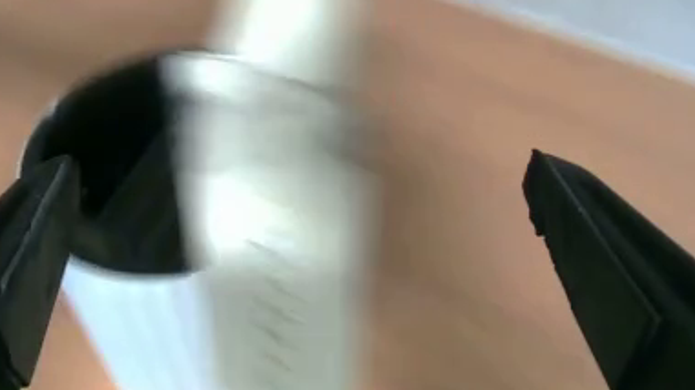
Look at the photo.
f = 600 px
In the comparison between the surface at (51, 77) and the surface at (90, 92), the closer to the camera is the surface at (90, 92).
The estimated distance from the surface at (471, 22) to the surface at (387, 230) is eleven inches.
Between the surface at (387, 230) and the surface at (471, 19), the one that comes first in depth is the surface at (387, 230).
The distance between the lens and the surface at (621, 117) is twenty-two inches.
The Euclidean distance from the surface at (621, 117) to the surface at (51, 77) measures twenty-one inches.
